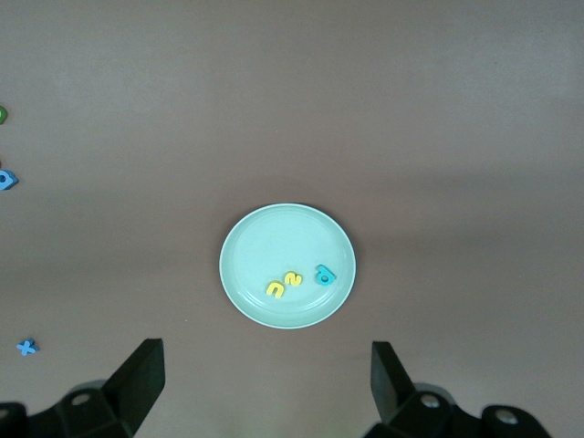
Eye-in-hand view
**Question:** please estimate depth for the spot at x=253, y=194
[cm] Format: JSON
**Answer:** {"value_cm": 50.8}

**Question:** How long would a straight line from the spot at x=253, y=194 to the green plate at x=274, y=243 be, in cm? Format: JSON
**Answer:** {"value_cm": 7.8}

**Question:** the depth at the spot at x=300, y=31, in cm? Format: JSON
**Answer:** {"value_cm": 44.8}

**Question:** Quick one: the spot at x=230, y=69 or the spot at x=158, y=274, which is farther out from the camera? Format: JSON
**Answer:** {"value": "spot at x=158, y=274"}

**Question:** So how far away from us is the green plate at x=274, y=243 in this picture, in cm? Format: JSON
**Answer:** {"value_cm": 52.4}

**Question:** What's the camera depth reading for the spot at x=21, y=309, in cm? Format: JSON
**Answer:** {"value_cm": 56.4}

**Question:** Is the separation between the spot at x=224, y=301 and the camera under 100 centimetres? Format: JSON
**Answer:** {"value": true}

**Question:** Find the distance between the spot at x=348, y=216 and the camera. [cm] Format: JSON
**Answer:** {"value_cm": 51.5}

